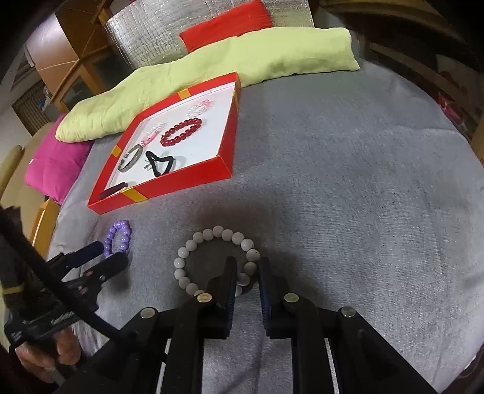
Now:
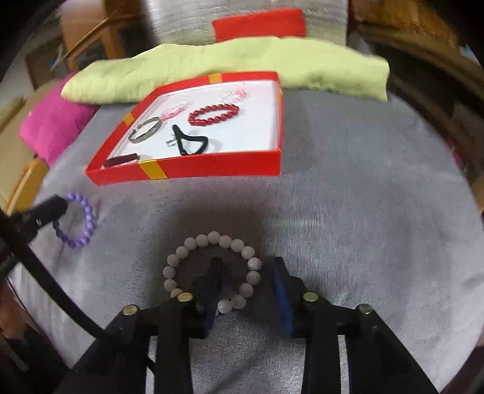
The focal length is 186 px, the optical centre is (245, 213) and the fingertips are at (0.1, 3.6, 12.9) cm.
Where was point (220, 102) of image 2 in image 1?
[186, 118]
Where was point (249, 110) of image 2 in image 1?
[210, 119]
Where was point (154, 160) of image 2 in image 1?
[132, 187]
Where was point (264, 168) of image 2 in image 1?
[216, 173]
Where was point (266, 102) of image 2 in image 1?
[226, 107]
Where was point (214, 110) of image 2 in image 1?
[182, 127]
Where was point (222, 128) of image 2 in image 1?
[187, 143]
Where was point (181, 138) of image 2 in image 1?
[155, 161]
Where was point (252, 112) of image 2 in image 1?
[213, 121]
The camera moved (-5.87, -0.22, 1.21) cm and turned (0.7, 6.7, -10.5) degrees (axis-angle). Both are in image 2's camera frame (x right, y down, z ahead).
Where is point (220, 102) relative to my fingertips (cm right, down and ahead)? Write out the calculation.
Match in image 1: (186, 118)
Lens distortion: large, but it has little effect on this depth
With the camera's turn undone = (186, 118) rotated by (-0.7, -6.7, 10.5) degrees = (181, 106)
Parallax in x = 181 − 220 = -39 px
Pixels from centre = 181 − 245 = -64 px
Depth = (focal length × move right − pixels from centre × move ahead) ÷ parallax = (186 × (-5.87) − (-64) × 1.21) ÷ (-39) = (-1091.82 − (-77.44)) ÷ (-39) = -1014.38 ÷ (-39) = 26.0 cm
Right of the camera ≈ -4.0 cm
Down from the camera ≈ -17.8 cm
From the fingertips = (right, down, depth) − fingertips = (-4.0, -17.8, 26.0) − (0.1, 3.6, 12.9) = (-4.1, -21.4, 13.1) cm
If I closed now, would that point be between the fingertips? no
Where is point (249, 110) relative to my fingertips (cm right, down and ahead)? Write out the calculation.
Match in image 1: (210, 119)
Lens distortion: large, but it has little effect on this depth
With the camera's turn undone = (210, 119) rotated by (-0.7, -6.7, 10.5) degrees = (205, 113)
Parallax in x = 205 − 249 = -44 px
Pixels from centre = 205 − 245 = -40 px
Depth = (focal length × move right − pixels from centre × move ahead) ÷ parallax = (186 × (-5.87) − (-40) × 1.21) ÷ (-44) = (-1091.82 − (-48.4)) ÷ (-44) = -1043.42 ÷ (-44) = 23.7 cm
Right of the camera ≈ 0.6 cm
Down from the camera ≈ -14.7 cm
From the fingertips = (right, down, depth) − fingertips = (0.6, -14.7, 23.7) − (0.1, 3.6, 12.9) = (0.5, -18.3, 10.8) cm
If I closed now, would that point be between the fingertips? no
